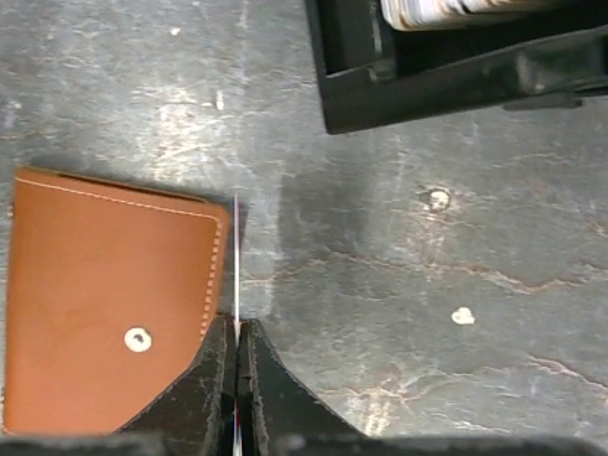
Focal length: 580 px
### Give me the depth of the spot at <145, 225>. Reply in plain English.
18.7 centimeters, roughly.

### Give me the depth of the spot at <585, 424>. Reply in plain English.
20.3 centimeters, roughly.

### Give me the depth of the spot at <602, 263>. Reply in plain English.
19.4 centimeters, roughly.

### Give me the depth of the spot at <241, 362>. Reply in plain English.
11.0 centimeters, roughly.

